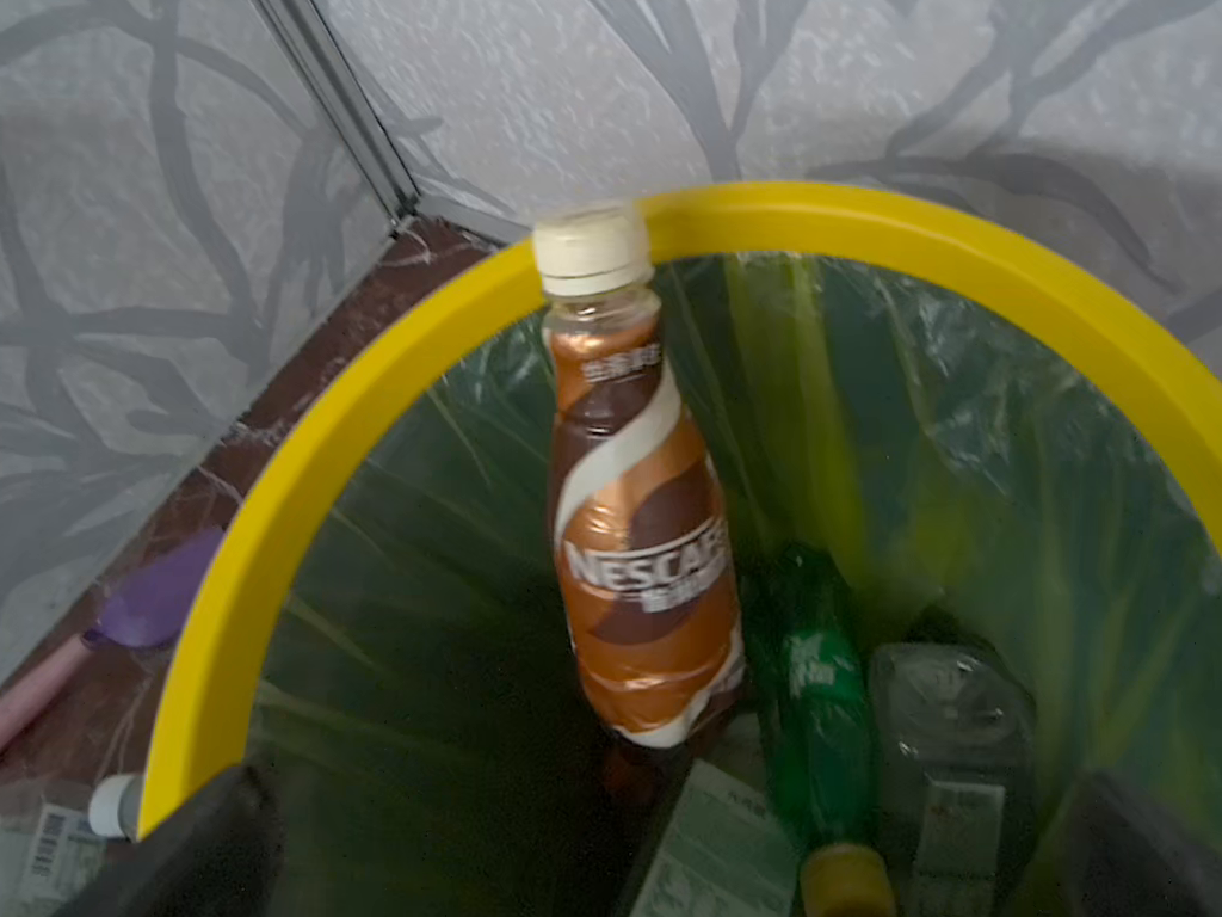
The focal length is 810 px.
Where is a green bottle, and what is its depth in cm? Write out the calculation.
Location: (804, 668)
Endpoints: (768, 757), (876, 739)
Apparent size = √((876 − 768)² + (757 − 739)²) = 109 px
Real size ≈ 4.5 cm
Depth = focal length × real size / apparent size = 810 × 4.5 / 109 = 33.4 cm
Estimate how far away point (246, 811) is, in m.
0.087
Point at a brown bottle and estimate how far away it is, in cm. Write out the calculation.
Location: (637, 528)
Endpoints: (585, 209), (674, 747)
Apparent size = √((674 − 585)² + (747 − 209)²) = 545 px
Real size ≈ 15.6 cm
Depth = focal length × real size / apparent size = 810 × 15.6 / 545 = 23.2 cm
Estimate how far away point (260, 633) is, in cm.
22.2
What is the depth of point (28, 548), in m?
0.633
